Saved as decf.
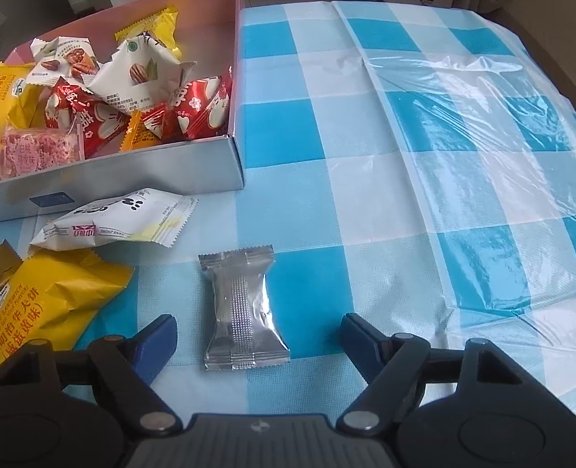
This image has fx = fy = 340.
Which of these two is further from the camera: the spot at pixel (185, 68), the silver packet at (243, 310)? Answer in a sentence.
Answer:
The more distant is the spot at pixel (185, 68).
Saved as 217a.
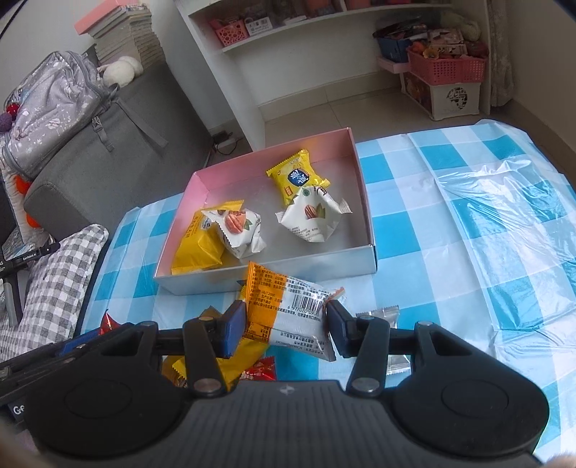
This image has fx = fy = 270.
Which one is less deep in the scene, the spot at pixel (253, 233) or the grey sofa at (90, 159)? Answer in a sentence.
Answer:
The spot at pixel (253, 233) is the nearer one.
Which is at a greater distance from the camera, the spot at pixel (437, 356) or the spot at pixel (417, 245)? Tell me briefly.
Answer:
The spot at pixel (417, 245).
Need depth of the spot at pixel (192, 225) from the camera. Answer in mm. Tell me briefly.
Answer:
323 mm, roughly.
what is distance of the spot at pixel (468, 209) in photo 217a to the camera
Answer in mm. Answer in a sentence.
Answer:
It's about 251 mm away.
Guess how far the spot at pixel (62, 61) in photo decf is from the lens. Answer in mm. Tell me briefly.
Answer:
Around 202 mm.
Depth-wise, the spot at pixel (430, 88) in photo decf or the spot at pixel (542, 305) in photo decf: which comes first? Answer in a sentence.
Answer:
The spot at pixel (542, 305) in photo decf is closer.
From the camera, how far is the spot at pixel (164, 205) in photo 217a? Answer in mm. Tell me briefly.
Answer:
Looks like 467 mm.
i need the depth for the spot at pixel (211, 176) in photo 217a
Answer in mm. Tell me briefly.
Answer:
414 mm or so.
